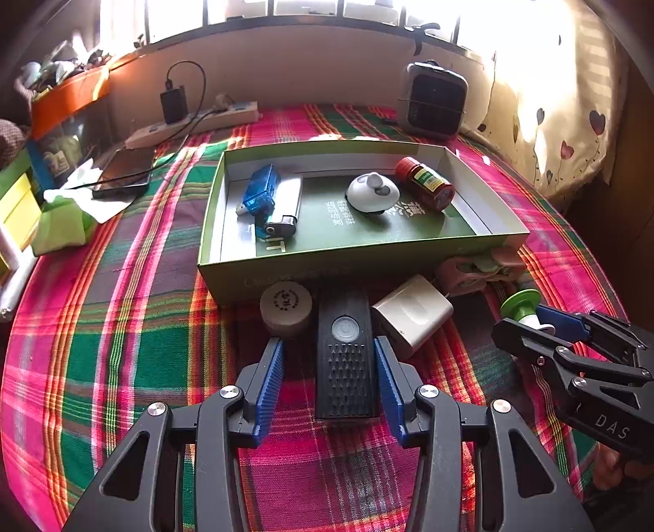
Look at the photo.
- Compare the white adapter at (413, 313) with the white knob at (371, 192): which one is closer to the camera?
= white adapter
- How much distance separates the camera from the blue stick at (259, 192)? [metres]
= 0.18
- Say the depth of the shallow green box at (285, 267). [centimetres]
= 13
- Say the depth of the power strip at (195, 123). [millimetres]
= 309
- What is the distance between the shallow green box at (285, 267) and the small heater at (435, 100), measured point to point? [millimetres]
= 391
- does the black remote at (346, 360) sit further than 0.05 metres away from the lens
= Yes
